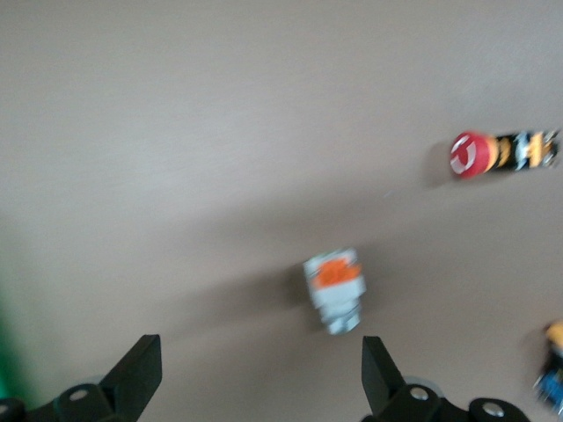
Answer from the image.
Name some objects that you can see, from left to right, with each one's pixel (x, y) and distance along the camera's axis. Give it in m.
white orange toy figure: [335, 280]; 0.274 m
red capped toy figure: [472, 154]; 0.273 m

